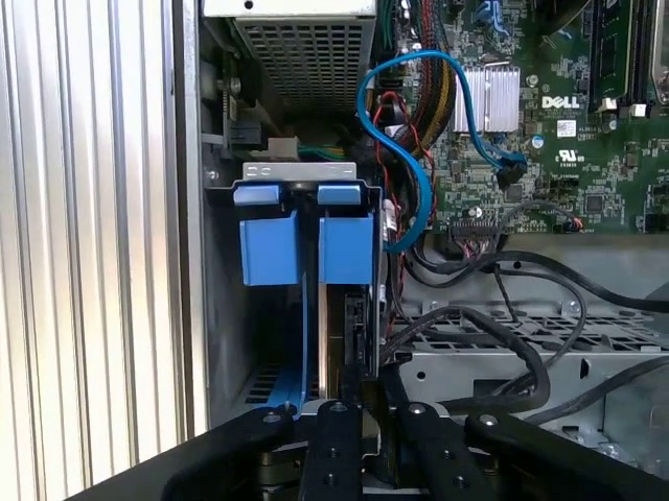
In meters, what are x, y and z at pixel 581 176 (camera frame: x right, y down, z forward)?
(0.179, -0.057, 0.296)

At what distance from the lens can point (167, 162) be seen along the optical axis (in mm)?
315

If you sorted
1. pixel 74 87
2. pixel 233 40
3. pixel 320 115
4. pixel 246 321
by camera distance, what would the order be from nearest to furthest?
pixel 233 40 < pixel 246 321 < pixel 320 115 < pixel 74 87

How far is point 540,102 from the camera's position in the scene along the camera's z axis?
0.953ft

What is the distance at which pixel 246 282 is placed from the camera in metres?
0.164

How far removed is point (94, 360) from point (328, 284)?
252mm

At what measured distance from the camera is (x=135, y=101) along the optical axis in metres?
0.311

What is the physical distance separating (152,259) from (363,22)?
0.798 feet

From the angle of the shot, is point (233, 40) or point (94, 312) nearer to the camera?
point (233, 40)

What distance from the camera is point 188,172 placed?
0.499 ft

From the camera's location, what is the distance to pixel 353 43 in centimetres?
17.0

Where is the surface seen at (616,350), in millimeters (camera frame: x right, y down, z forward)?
(159, 53, 230)

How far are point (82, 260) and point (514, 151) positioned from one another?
334mm

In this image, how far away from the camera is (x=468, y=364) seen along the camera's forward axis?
0.226 meters

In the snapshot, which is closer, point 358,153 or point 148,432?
point 358,153

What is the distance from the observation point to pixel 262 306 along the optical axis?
269 millimetres

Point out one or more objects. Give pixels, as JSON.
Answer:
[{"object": "black wire connector", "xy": [355, 332]}, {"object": "blue wire", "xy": [418, 177]}]

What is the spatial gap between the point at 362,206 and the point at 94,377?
282mm
